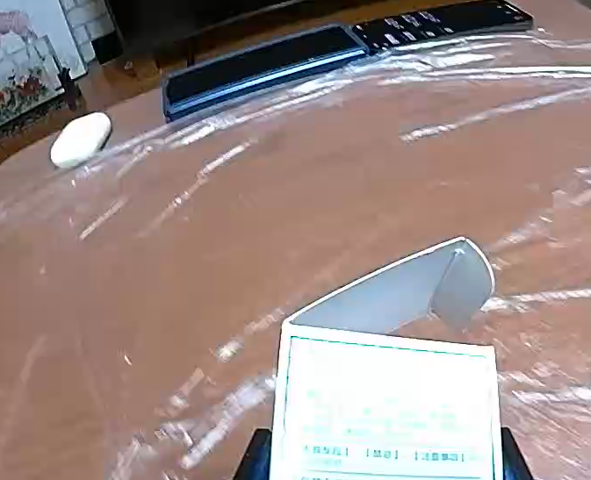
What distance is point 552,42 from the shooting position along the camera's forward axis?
36.9 cm

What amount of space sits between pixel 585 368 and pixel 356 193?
0.491 ft

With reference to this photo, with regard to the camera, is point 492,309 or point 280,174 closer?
point 492,309

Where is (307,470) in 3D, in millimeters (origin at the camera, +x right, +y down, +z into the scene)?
(1, 40, 88)

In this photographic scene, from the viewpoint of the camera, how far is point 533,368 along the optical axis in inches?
7.34

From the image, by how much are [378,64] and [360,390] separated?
0.334 meters

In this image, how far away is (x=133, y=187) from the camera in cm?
34.8

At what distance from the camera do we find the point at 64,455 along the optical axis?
21.2 cm

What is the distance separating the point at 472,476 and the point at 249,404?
0.132 meters

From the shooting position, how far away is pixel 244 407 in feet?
0.681

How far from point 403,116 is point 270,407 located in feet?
0.674

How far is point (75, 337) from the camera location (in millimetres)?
263

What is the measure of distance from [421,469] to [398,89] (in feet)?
1.007

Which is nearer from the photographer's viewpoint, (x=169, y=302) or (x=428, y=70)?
(x=169, y=302)

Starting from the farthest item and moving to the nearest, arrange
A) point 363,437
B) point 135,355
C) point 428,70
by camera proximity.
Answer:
point 428,70 → point 135,355 → point 363,437

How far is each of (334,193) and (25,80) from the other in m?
1.327

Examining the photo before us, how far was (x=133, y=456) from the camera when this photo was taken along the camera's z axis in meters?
0.204

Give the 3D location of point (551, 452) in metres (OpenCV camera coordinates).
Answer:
(0.088, 0.073, 0.161)

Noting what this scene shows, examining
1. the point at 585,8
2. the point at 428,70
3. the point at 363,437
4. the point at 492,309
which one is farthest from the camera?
the point at 585,8

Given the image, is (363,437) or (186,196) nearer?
(363,437)

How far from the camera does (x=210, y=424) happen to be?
0.206m

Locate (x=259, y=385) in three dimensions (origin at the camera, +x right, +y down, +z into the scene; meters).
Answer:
(-0.015, 0.059, 0.213)

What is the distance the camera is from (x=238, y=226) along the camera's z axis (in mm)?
290
